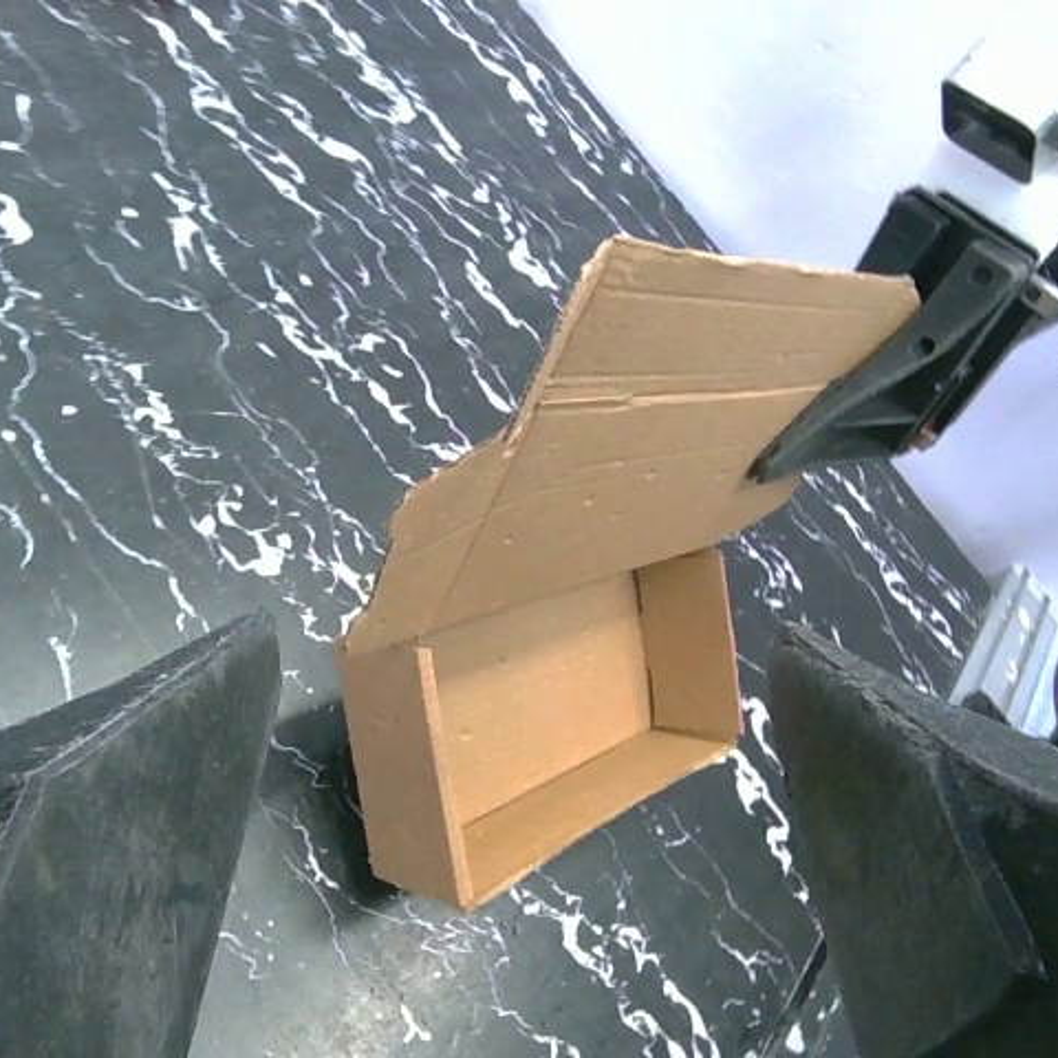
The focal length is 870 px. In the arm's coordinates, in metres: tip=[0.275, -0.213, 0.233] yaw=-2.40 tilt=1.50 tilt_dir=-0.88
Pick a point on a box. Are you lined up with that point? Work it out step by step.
Box: pixel (536, 660)
Where the gripper would land if it went straight down: (186, 888)
Gap right in the image ≈ 0.117 m
Gap up in the image ≈ 0.103 m
Image right, in the arm's axes = (cos(yaw), sin(yaw)) = (cos(-2.40), sin(-2.40)) = (-0.737, -0.675)
Image up, in the arm's axes = (-sin(yaw), cos(yaw)) = (0.675, -0.737)
Move = gap right · image right + gap up · image up = 0.117 · (-0.737, -0.675) + 0.103 · (0.675, -0.737) = (-0.017, -0.155) m
Goal = tip + move = (0.275, -0.213) + (-0.017, -0.155) = (0.258, -0.368) m
Length of the move = √((-0.017)² + (-0.155)²) = 0.156 m
Lined up (within 0.02 m)? 0.156 ≥ 0.02, so no
